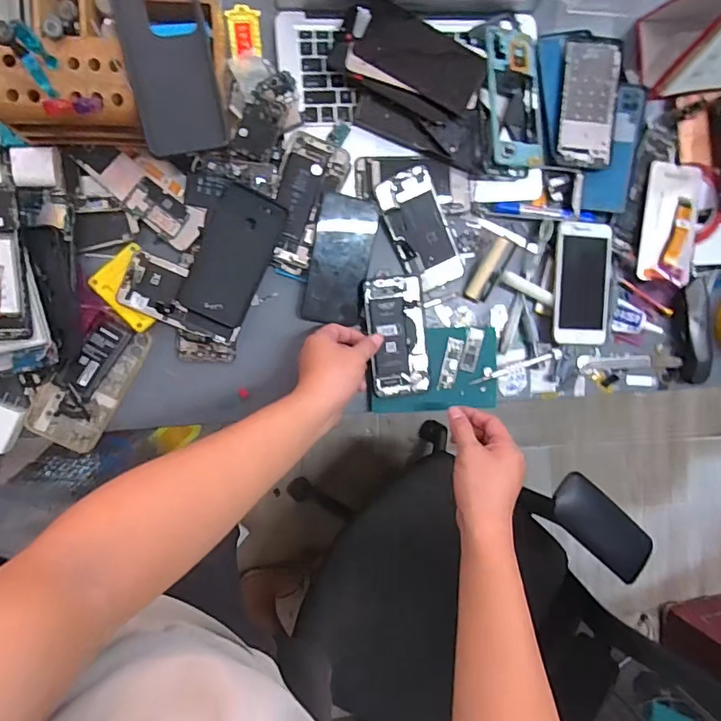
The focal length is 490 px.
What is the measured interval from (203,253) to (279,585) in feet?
3.12

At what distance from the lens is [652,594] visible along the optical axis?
59.04 inches

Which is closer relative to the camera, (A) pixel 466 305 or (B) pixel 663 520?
(A) pixel 466 305

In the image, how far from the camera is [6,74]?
447 mm

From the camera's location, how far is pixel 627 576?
32.17 inches

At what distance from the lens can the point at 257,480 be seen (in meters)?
0.43

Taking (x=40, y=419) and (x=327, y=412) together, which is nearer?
(x=327, y=412)

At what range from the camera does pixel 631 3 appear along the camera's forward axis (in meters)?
0.64

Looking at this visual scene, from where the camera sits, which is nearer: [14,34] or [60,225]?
[14,34]

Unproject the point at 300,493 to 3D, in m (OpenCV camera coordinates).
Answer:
(-0.160, 0.354, 1.308)

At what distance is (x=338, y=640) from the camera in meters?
0.98

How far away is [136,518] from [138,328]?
28.5 centimetres

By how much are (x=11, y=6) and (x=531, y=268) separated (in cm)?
61.2

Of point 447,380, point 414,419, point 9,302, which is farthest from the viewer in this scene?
point 414,419

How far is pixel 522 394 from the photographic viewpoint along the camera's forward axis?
0.66m

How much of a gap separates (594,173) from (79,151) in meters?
0.62

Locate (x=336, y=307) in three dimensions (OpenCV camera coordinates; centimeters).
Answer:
(-2.9, -6.5, 59.9)

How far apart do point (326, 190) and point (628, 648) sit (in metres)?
1.42

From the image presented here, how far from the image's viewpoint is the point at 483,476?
0.48 metres

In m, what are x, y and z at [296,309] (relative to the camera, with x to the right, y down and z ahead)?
(-0.079, -0.062, 0.602)

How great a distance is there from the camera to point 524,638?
0.42m

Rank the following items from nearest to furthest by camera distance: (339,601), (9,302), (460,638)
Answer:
(460,638) < (9,302) < (339,601)

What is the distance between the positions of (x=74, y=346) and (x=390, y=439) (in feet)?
3.10
